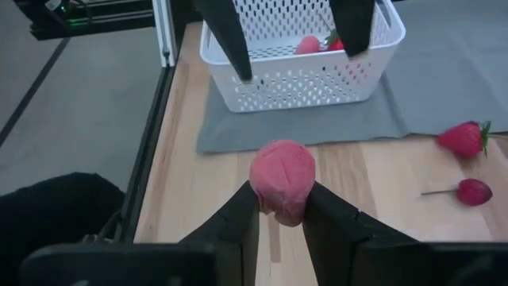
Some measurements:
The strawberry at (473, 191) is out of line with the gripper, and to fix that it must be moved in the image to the left.
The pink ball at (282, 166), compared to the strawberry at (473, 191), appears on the left side in the image.
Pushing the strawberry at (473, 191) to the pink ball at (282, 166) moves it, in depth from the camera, closer
